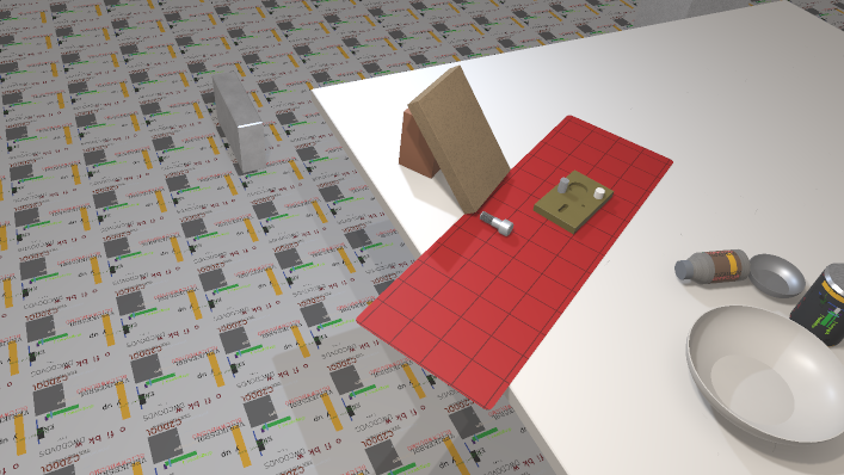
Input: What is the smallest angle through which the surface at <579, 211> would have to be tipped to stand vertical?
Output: 89°.
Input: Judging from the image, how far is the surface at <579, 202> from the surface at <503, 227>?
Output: 6.5 in.
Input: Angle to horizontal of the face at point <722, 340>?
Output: 32°.
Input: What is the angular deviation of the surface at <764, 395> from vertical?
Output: 90°.
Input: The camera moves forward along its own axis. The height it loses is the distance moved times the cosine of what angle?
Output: 45°.
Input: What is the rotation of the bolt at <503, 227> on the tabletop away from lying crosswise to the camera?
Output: 34°.
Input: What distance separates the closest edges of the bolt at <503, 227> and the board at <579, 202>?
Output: 2.7 in.
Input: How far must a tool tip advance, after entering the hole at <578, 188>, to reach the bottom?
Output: 0.3 in.
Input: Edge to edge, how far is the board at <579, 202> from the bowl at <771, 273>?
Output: 9.5 in.
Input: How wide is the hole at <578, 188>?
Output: 1.3 in.
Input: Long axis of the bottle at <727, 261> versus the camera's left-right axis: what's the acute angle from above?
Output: 12°.
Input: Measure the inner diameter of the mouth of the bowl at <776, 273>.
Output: 3.3 in.
